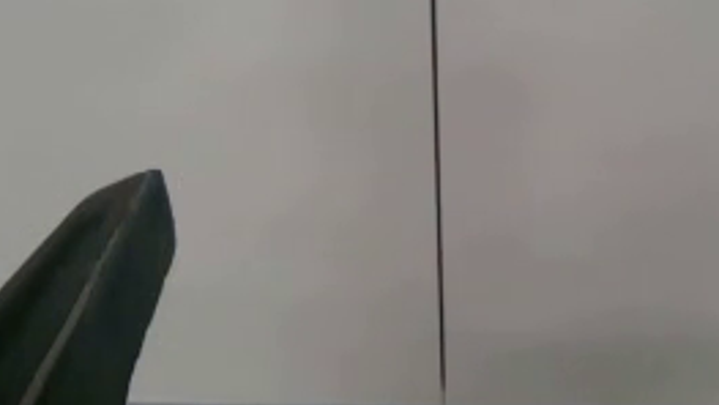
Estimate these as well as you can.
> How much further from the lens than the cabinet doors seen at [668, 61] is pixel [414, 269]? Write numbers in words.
thirteen centimetres
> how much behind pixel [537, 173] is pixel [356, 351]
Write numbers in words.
thirteen centimetres
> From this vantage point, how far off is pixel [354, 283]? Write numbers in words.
sixty-four centimetres
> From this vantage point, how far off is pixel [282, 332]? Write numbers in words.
sixty-nine centimetres
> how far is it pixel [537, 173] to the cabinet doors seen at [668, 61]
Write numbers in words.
eleven centimetres
